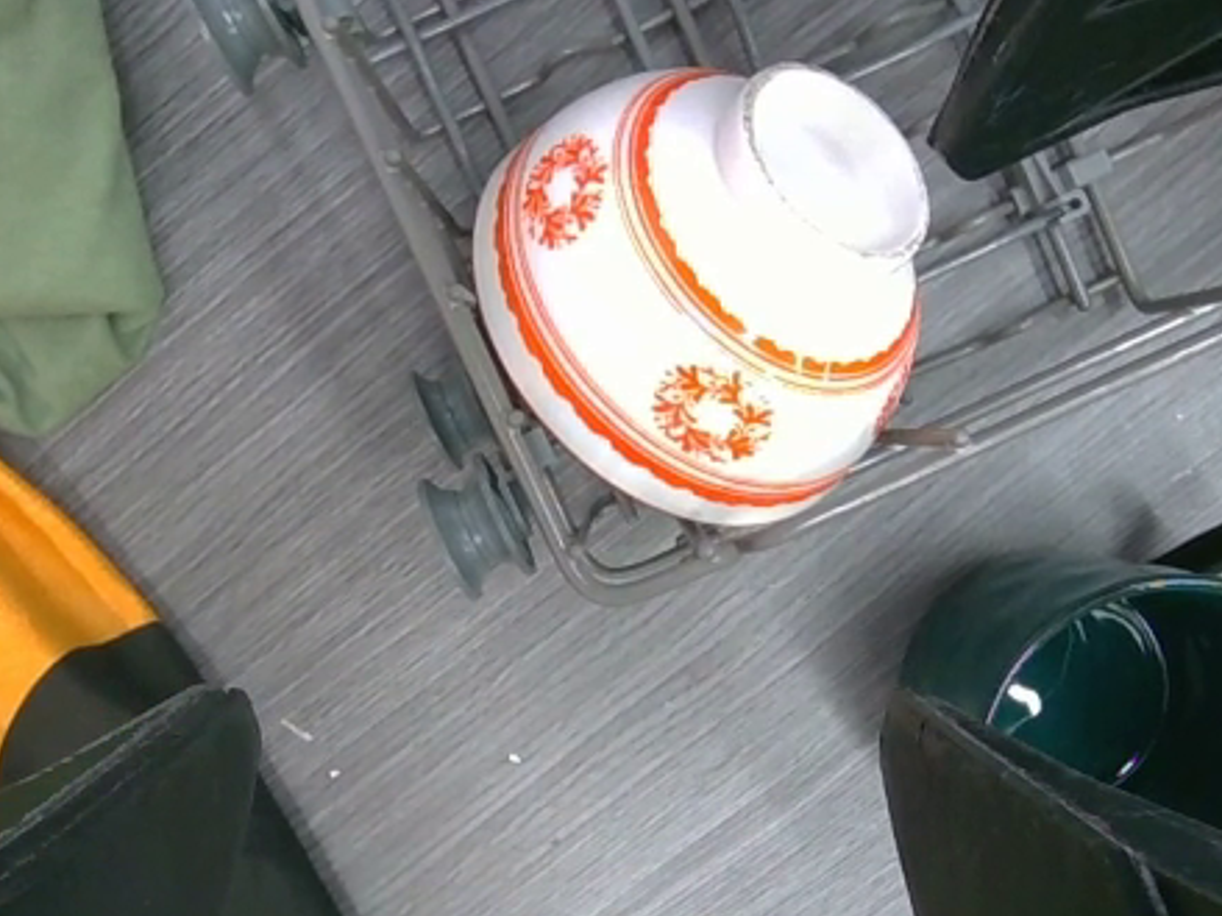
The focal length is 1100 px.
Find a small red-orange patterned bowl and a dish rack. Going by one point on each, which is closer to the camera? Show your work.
Small red-orange patterned bowl: pixel (694, 246), depth ≈ 21.8 cm
Dish rack: pixel (441, 79), depth ≈ 30.9 cm
Compare the depths: 21.8 < 30.9
Closer to the camera: small red-orange patterned bowl
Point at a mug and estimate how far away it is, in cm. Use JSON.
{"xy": [1189, 686], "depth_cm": 30.1}
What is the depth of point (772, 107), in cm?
22.0
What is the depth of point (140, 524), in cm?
32.8
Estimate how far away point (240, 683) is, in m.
0.333
